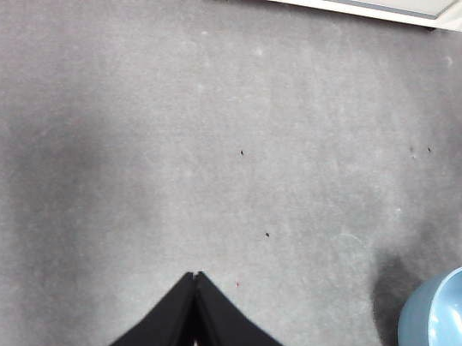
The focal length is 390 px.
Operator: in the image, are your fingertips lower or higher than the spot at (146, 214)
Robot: In the image, the fingertips appear lower than the spot at (146, 214).
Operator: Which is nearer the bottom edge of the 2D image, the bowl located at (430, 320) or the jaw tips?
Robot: The bowl located at (430, 320) is nearer the bottom of the 2D image than the jaw tips.
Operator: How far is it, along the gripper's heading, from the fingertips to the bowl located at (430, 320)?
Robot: Something like 12 cm.
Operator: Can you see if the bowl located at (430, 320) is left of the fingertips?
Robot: No
